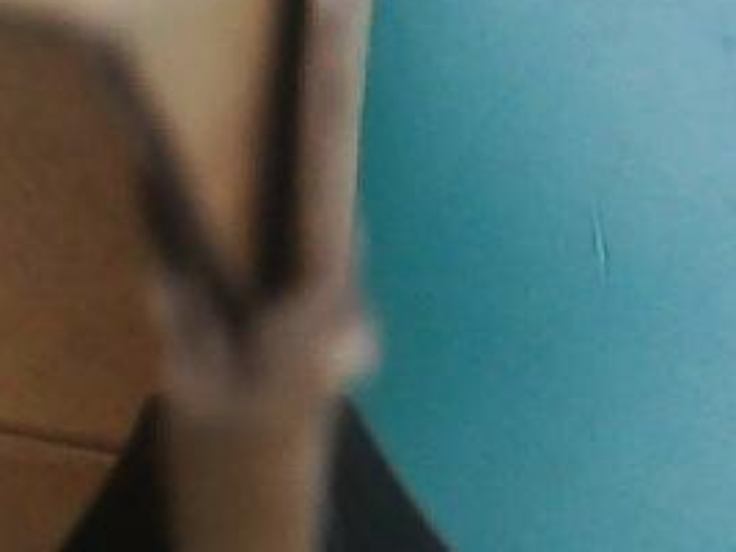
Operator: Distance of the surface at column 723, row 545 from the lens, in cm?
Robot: 22.9 cm
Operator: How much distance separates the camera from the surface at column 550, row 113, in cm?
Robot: 21.8 cm
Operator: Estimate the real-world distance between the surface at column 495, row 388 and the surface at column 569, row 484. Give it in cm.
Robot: 1.9 cm
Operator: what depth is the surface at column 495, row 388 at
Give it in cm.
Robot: 22.6 cm
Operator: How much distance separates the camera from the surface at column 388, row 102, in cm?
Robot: 21.9 cm
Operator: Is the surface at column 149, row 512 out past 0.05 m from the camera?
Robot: yes
